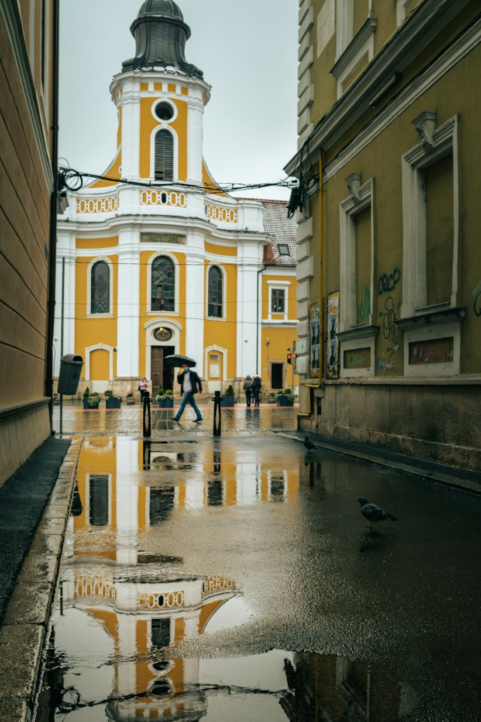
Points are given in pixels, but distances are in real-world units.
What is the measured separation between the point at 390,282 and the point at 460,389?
3.33 m

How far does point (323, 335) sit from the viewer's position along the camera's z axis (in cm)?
1553

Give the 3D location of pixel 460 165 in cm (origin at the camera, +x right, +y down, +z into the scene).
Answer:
(287, -255, 961)

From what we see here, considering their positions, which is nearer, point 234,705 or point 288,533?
point 234,705

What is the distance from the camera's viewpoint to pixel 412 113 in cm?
1127

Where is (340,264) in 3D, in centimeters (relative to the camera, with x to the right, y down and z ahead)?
(198, -189, 1447)

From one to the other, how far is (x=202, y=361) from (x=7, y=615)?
42.2m

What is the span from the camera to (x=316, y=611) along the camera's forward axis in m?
3.79

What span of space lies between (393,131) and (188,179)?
33.8 meters

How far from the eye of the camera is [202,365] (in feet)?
150

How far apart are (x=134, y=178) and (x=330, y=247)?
31.0 meters

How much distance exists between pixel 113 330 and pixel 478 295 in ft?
122

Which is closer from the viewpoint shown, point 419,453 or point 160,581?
point 160,581

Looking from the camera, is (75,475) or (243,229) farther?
(243,229)

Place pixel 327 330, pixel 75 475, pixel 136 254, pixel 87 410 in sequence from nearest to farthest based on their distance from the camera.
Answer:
pixel 75 475 < pixel 327 330 < pixel 87 410 < pixel 136 254

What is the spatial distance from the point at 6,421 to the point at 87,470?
2.33 metres

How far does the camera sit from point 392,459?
10444 millimetres

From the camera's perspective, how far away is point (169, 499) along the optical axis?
740 centimetres

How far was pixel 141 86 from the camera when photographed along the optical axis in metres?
44.3

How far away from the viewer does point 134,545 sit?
5.38 meters

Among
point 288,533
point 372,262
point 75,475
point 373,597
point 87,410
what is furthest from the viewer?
point 87,410

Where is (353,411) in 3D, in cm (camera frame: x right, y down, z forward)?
(208, 92, 1340)

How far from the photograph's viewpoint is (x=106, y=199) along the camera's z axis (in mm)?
45247
